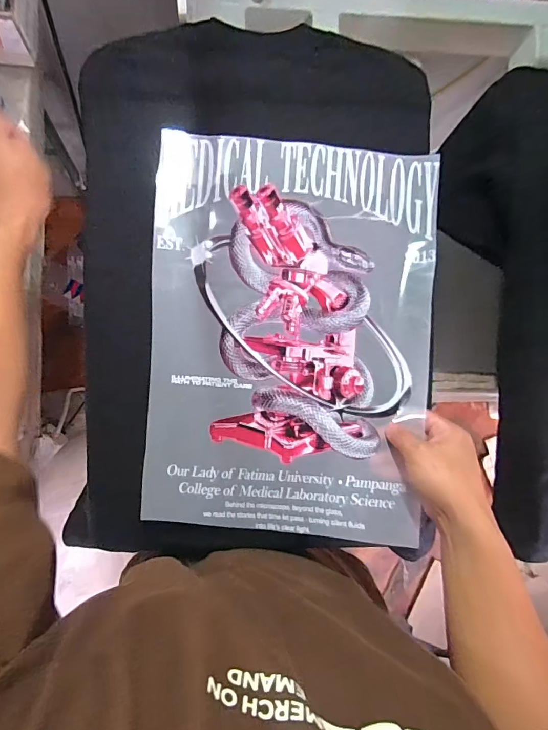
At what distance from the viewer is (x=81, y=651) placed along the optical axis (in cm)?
18.7

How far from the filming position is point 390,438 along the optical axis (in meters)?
0.467

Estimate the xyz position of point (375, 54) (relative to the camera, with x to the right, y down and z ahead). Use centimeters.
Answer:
(11.4, -36.1, 53.9)

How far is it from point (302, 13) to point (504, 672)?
85.2cm

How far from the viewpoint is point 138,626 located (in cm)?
21.6

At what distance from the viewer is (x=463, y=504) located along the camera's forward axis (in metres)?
0.386

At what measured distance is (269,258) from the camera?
19.35 inches

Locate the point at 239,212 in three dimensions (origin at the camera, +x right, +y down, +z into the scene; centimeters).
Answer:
(-4.3, -17.2, 49.1)

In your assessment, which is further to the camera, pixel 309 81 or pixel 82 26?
pixel 82 26

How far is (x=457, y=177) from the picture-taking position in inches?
23.85

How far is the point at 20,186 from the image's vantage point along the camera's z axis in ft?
1.274

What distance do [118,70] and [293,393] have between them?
1.362ft

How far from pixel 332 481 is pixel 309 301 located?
0.211 m

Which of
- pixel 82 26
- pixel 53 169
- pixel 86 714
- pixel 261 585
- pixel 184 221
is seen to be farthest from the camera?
pixel 53 169

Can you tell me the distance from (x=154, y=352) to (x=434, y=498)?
12.90 inches

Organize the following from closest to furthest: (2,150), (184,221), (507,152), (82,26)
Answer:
1. (2,150)
2. (184,221)
3. (507,152)
4. (82,26)

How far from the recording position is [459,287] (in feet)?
2.060

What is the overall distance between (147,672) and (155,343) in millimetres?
333

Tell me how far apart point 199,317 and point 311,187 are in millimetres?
201

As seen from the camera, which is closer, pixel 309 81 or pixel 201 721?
pixel 201 721

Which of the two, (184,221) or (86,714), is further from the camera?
(184,221)

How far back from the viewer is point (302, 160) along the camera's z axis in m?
0.508

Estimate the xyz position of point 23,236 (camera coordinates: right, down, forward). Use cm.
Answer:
(-23.4, -11.8, 37.1)
